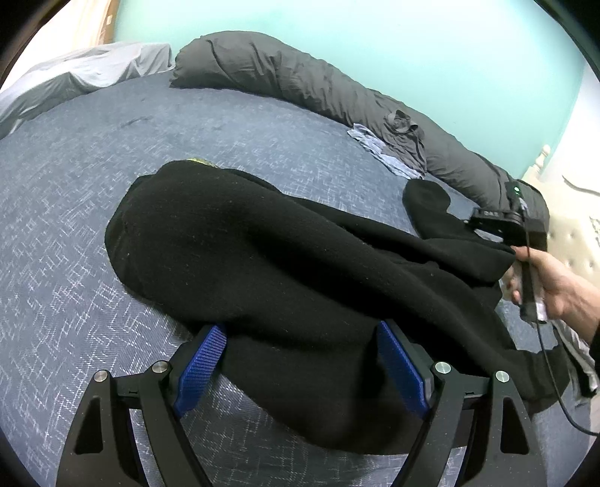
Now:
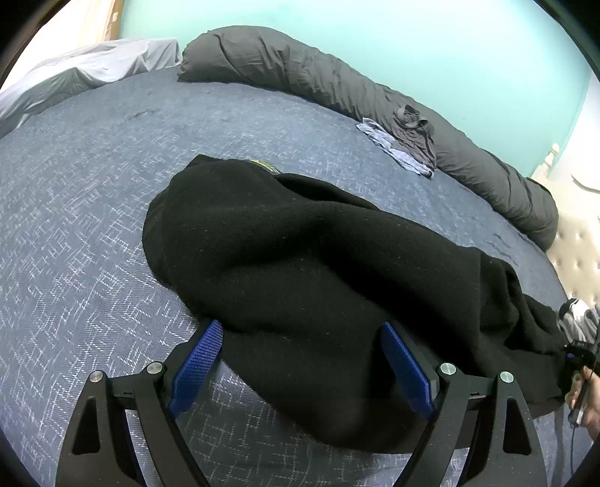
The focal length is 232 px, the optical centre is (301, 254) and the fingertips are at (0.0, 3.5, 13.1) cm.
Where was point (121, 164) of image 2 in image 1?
[115, 174]
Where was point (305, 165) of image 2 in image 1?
[296, 174]
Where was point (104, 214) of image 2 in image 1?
[100, 226]
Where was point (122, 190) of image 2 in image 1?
[117, 201]
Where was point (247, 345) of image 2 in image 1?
[245, 353]
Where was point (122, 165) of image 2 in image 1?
[116, 175]
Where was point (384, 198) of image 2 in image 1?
[374, 205]
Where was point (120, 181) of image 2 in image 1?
[115, 193]
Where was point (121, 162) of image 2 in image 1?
[115, 172]
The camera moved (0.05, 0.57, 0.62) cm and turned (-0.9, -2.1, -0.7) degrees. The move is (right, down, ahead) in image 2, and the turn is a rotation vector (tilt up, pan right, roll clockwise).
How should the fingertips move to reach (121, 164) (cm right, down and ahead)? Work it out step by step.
Match in image 1: (115, 174)
Lens distortion: too large to triangulate
Depth ≈ 18.4 cm
Right of the camera ≈ -19.9 cm
Down from the camera ≈ -10.1 cm
From the fingertips = (right, down, depth) - fingertips = (-19.9, -10.1, 18.4) - (0.0, 3.5, 13.1) = (-19.9, -13.6, 5.3) cm
Between the fingers? no
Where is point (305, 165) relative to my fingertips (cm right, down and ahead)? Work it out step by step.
Match in image 1: (296, 174)
Lens distortion: small
With the camera's turn undone = (296, 174) rotated by (0.9, 2.1, 0.7) degrees = (306, 170)
Parallax in y = 170 - 165 = 5 px, too small to triangulate
Depth ≈ 30.4 cm
Right of the camera ≈ 0.6 cm
Down from the camera ≈ -12.4 cm
From the fingertips = (right, down, depth) - fingertips = (0.6, -12.4, 30.4) - (0.0, 3.5, 13.1) = (0.6, -15.9, 17.3) cm
Between the fingers? no
